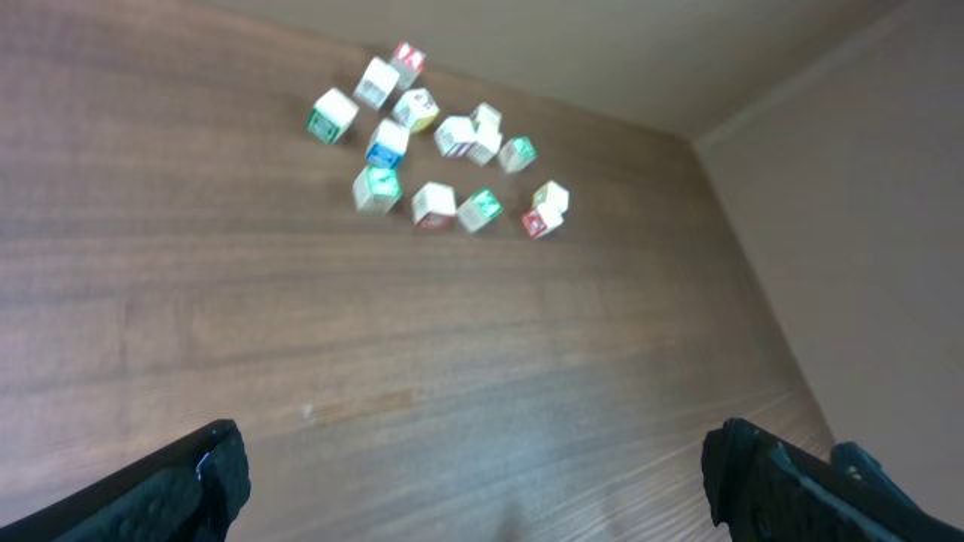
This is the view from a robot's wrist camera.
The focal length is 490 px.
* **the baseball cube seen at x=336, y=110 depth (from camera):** 43.5 centimetres
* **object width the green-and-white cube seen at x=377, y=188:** 4.4 centimetres
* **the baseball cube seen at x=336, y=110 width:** 3.4 centimetres
